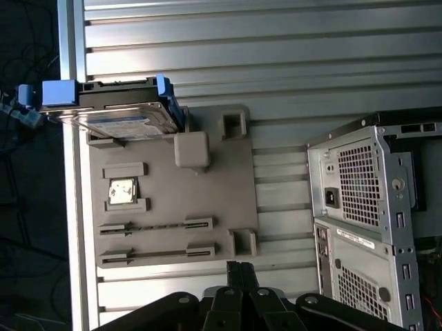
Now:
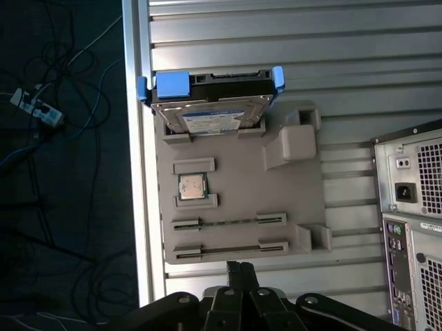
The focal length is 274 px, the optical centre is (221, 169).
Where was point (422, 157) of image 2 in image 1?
[341, 162]
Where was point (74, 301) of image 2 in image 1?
[54, 302]
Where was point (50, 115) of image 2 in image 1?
[30, 116]
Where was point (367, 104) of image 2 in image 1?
[302, 108]
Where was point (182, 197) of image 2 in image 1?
[111, 202]
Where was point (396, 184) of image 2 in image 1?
[325, 189]
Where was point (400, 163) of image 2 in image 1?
[328, 168]
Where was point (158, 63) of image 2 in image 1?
[92, 67]
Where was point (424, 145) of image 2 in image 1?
[342, 150]
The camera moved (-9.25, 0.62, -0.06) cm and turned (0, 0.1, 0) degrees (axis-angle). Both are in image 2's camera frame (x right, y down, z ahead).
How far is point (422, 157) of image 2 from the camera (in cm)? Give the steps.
Same point in image 1: (341, 162)
Lens distortion: small
Corrected for the turn = (341, 162) rotated by (0, -0.1, 0) degrees = (340, 162)
Parallax in x = 340 − 422 = -82 px
Pixels from centre = 340 − 221 = 119 px
Depth = (focal length × move right − pixels from centre × move ahead) ÷ parallax = (274 × (-9.25) − 119 × (-0.06)) ÷ (-82) = (-2534.5 − (-7.14)) ÷ (-82) = -2527.36 ÷ (-82) = 30.8 cm
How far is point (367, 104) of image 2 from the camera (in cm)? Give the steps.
Same point in image 1: (302, 108)
Lens distortion: small
Corrected for the turn = (302, 108) rotated by (0, -0.1, 0) degrees = (301, 108)
Parallax in x = 301 − 367 = -66 px
Pixels from centre = 301 − 221 = 80 px
Depth = (focal length × move right − pixels from centre × move ahead) ÷ parallax = (274 × (-9.25) − 80 × (-0.06)) ÷ (-66) = (-2534.5 − (-4.8)) ÷ (-66) = -2529.7 ÷ (-66) = 38.3 cm
